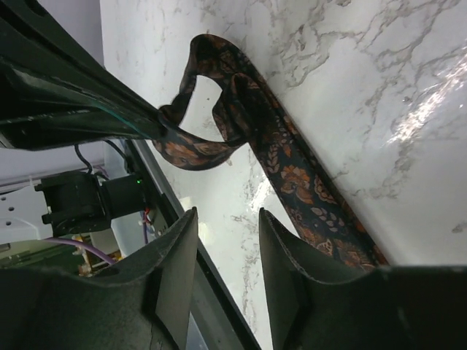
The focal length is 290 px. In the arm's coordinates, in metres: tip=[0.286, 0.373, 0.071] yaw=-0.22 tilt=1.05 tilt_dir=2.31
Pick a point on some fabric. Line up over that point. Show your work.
Fabric: pixel (249, 114)
Spot straight below the gripper: (293, 193)
Error right in the picture ≈ -0.045 m
Error up in the picture ≈ 0.043 m
Picture right, in the arm's axes = (cos(yaw), sin(yaw)) = (cos(-0.22), sin(-0.22)) = (0.976, -0.218)
Picture up, in the arm's axes = (-sin(yaw), cos(yaw)) = (0.218, 0.976)
Move = error right × picture right + error up × picture up = -0.045 × (0.976, -0.218) + 0.043 × (0.218, 0.976) = (-0.035, 0.052) m
Target = tip + move = (0.286, 0.373) + (-0.035, 0.052) = (0.251, 0.425) m
Distance to move = √((-0.035)² + 0.052²) = 0.063 m
Lined up already (within 0.02 m)? 0.063 ≥ 0.02, so no
